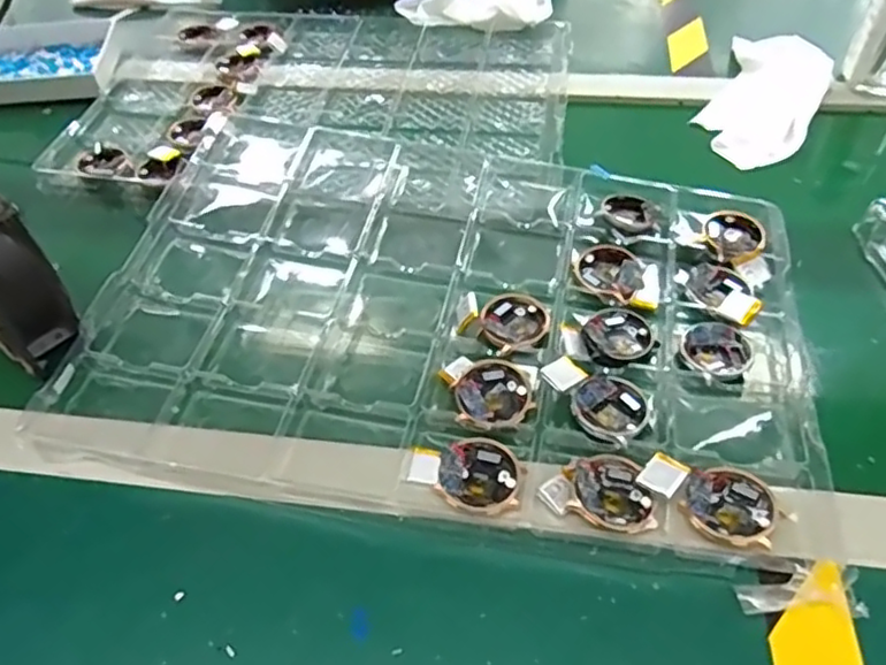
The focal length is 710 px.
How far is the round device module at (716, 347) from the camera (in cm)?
44.7
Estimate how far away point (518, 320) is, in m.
0.46
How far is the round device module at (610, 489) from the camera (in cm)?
37.3
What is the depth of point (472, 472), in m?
0.38
